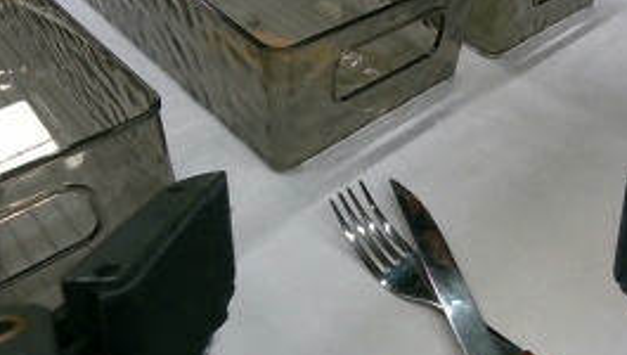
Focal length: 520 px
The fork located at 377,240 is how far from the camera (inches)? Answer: ~9.5 in
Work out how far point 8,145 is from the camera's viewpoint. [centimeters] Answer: ~28.8 cm
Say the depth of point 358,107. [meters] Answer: ~0.281 m
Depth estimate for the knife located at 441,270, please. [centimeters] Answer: ~22.3 cm
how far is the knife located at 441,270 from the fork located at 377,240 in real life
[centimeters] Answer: ~3.4 cm
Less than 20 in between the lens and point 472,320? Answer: Yes
